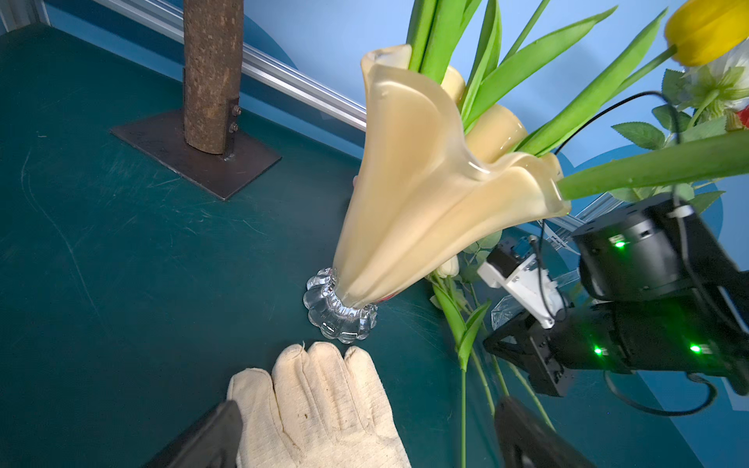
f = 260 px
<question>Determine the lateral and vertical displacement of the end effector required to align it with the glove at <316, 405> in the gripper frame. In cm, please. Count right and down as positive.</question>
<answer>[-4.5, 11.9]</answer>
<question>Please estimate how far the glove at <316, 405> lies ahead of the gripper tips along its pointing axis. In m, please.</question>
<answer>0.079</answer>
